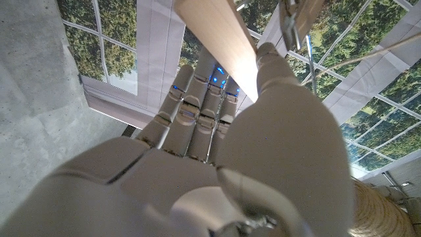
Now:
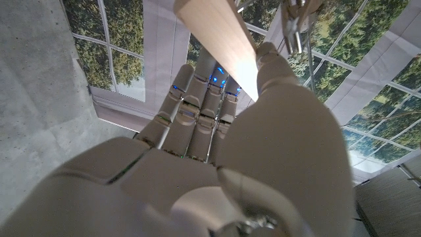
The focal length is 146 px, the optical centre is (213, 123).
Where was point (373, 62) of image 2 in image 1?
[362, 74]
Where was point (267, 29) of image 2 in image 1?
[261, 33]
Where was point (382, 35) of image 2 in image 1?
[373, 49]
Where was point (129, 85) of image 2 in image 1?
[121, 77]
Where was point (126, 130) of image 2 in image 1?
[119, 122]
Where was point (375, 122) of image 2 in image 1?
[361, 132]
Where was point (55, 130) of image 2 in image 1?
[43, 117]
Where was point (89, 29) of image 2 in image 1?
[80, 18]
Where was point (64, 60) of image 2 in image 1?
[54, 47]
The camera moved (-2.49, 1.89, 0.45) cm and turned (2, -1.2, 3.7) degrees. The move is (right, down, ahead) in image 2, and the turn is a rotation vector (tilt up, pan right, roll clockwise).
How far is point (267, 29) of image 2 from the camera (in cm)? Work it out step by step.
In image 1: (261, 33)
Lens distortion: small, but non-square pixels can throw off triangulation
Depth by eye: about 45.2 cm
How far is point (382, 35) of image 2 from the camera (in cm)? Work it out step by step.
In image 1: (373, 49)
Lens distortion: small, but non-square pixels can throw off triangulation
Depth by eye: about 44.6 cm
